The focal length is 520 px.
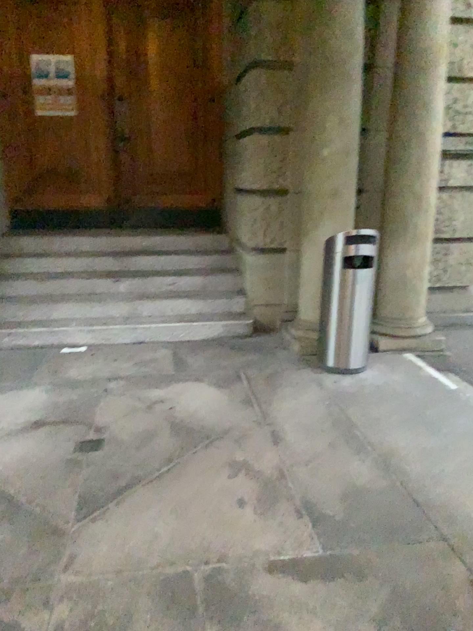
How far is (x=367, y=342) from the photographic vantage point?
14.4ft

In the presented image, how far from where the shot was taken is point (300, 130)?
13.1 feet

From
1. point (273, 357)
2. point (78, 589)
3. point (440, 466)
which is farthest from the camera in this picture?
point (273, 357)

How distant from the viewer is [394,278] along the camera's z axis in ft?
14.2

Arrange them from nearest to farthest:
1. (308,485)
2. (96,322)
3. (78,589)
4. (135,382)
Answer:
(78,589) → (308,485) → (135,382) → (96,322)

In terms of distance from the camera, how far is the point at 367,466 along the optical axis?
105 inches

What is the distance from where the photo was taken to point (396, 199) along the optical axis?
13.8 feet

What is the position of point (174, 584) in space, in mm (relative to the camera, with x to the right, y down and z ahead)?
(-217, 986, 1872)

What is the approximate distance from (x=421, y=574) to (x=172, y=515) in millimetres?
1017

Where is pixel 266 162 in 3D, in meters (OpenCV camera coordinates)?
(0.26, -1.25, 4.50)

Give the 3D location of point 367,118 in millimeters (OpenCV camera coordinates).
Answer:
(1053, -1521, 4184)

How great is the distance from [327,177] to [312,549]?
110 inches

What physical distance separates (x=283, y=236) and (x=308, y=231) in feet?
1.53

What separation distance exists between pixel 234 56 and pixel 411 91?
1678 millimetres

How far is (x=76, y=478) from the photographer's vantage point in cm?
254

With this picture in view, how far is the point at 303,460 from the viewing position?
270cm

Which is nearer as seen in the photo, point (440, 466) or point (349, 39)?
point (440, 466)

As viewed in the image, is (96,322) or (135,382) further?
(96,322)

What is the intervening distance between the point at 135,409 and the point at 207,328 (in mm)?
1500

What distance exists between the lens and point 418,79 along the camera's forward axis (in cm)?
399

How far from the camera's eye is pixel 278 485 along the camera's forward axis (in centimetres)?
248

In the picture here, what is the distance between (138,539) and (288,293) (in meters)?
2.81

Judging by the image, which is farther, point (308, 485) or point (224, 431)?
point (224, 431)
